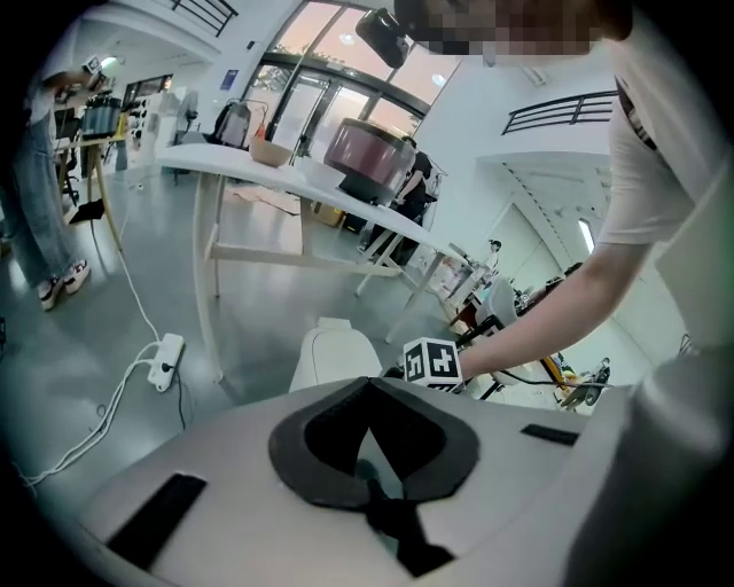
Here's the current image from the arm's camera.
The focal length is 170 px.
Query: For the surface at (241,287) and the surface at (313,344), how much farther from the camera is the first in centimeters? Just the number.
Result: 48.5
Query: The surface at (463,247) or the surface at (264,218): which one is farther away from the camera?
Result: surface at (463,247)
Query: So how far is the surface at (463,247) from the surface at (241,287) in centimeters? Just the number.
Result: 379.7
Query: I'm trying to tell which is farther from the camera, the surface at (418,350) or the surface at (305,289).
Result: surface at (305,289)
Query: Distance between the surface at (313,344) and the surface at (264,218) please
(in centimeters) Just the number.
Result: 198.4
